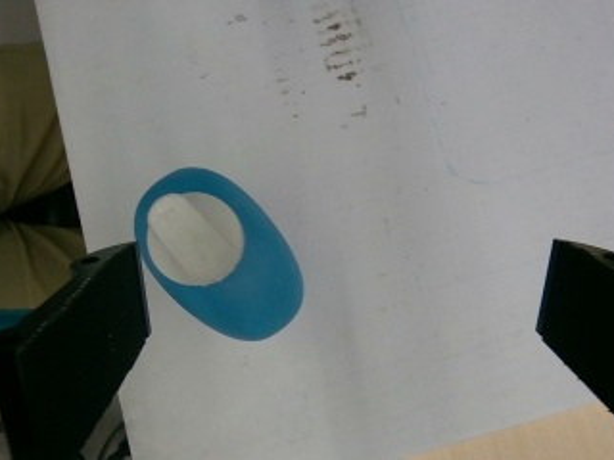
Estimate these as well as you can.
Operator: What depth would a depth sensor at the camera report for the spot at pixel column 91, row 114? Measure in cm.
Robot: Roughly 33.6 cm
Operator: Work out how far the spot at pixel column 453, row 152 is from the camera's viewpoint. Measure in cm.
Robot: Roughly 35.2 cm
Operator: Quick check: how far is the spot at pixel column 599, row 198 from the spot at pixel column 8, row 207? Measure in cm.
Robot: Roughly 63.2 cm
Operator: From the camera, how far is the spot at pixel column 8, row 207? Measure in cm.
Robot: Roughly 50.2 cm
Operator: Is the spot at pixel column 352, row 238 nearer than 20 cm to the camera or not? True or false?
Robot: False
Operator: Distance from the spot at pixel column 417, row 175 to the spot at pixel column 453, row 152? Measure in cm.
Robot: Roughly 3.8 cm
